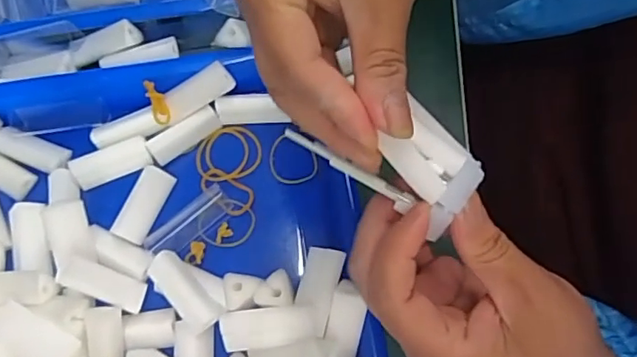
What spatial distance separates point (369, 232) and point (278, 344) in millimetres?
83

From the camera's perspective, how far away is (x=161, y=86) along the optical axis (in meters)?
0.331

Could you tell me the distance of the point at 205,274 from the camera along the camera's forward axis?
0.312m

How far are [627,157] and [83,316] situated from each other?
308mm

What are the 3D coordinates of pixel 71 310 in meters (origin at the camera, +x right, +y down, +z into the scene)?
(-0.129, 0.069, 0.284)

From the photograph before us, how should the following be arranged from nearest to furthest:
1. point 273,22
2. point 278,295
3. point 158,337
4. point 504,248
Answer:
point 273,22 → point 504,248 → point 278,295 → point 158,337

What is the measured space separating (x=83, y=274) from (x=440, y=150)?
199 mm

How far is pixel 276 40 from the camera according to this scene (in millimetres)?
194

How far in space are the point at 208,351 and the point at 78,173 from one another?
132 mm

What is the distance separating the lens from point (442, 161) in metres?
0.210

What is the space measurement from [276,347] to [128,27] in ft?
0.705

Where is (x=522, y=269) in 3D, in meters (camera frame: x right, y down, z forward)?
(0.080, 0.036, 0.213)

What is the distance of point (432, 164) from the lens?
0.687ft

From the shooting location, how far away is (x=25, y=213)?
31.6cm

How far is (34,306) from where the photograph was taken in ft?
0.947

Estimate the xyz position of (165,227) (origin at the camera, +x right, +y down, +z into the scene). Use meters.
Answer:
(-0.090, 0.029, 0.319)

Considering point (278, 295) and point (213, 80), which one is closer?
point (278, 295)

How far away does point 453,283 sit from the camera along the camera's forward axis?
24.8cm

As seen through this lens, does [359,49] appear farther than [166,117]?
No

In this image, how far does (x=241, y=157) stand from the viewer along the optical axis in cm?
33.6

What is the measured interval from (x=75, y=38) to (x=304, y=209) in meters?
0.181

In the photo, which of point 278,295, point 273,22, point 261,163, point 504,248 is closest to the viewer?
point 273,22

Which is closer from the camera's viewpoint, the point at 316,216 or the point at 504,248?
the point at 504,248
